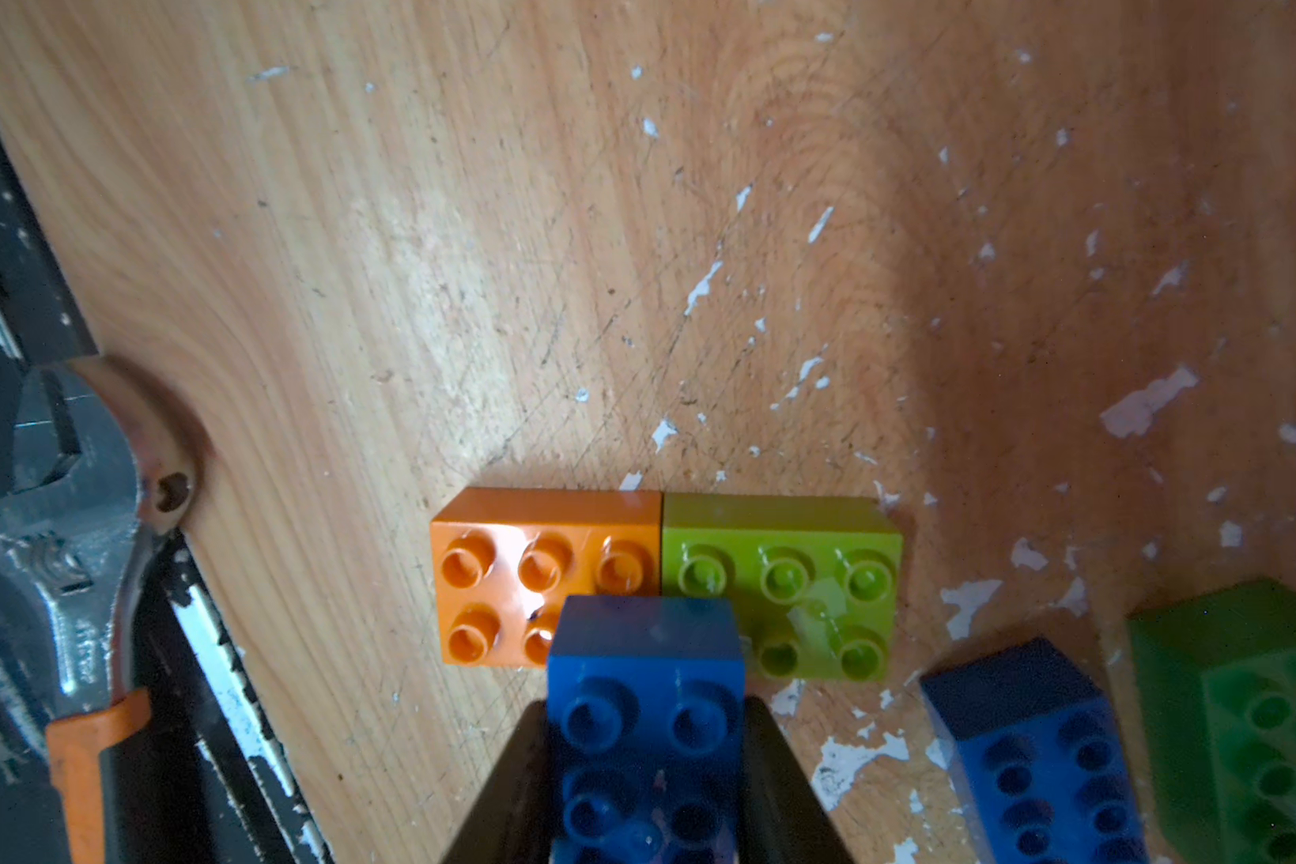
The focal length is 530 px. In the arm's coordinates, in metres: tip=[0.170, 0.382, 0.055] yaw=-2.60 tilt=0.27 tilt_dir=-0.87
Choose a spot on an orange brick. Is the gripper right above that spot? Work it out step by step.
Orange brick: pixel (523, 548)
Going straight down, the gripper lands at: (651, 731)
Error right in the picture ≈ -0.028 m
Error up in the picture ≈ 0.024 m
Picture right, in the arm's axes = (cos(yaw), sin(yaw)) = (cos(-2.60), sin(-2.60)) = (-0.857, -0.516)
Picture up, in the arm's axes = (-sin(yaw), cos(yaw)) = (0.516, -0.857)
Move = error right × picture right + error up × picture up = -0.028 × (-0.857, -0.516) + 0.024 × (0.516, -0.857) = (0.036, -0.006) m
New position = tip + move = (0.170, 0.382) + (0.036, -0.006) = (0.206, 0.376) m
Distance to move = √(0.036² + (-0.006)²) = 0.036 m
Lined up (within 0.02 m)? 0.036 ≥ 0.02, so no
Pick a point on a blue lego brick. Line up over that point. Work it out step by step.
Blue lego brick: pixel (1023, 719)
Going straight down, the gripper lands at: (651, 731)
Error right in the picture ≈ 0.078 m
Error up in the picture ≈ -0.010 m, after correcting for the viewing angle (in raw pixels, the point is above the landing spot)
Picture right, in the arm's axes = (cos(yaw), sin(yaw)) = (cos(-2.60), sin(-2.60)) = (-0.857, -0.516)
Picture up, in the arm's axes = (-sin(yaw), cos(yaw)) = (0.516, -0.857)
Move = error right × picture right + error up × picture up = 0.078 × (-0.857, -0.516) + (-0.010) × (0.516, -0.857) = (-0.072, -0.032) m
New position = tip + move = (0.170, 0.382) + (-0.072, -0.032) = (0.098, 0.350) m
Distance to move = √((-0.072)² + (-0.032)²) = 0.079 m
Lined up before the move (within 0.02 m)? 0.079 ≥ 0.02, so no
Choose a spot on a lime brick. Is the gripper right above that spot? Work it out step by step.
Lime brick: pixel (802, 558)
Going straight down, the gripper lands at: (651, 731)
Error right in the picture ≈ 0.029 m
Error up in the picture ≈ 0.023 m
Picture right, in the arm's axes = (cos(yaw), sin(yaw)) = (cos(-2.60), sin(-2.60)) = (-0.857, -0.516)
Picture up, in the arm's axes = (-sin(yaw), cos(yaw)) = (0.516, -0.857)
Move = error right × picture right + error up × picture up = 0.029 × (-0.857, -0.516) + 0.023 × (0.516, -0.857) = (-0.013, -0.035) m
New position = tip + move = (0.170, 0.382) + (-0.013, -0.035) = (0.157, 0.347) m
Distance to move = √((-0.013)² + (-0.035)²) = 0.037 m
Lined up (within 0.02 m)? 0.037 ≥ 0.02, so no
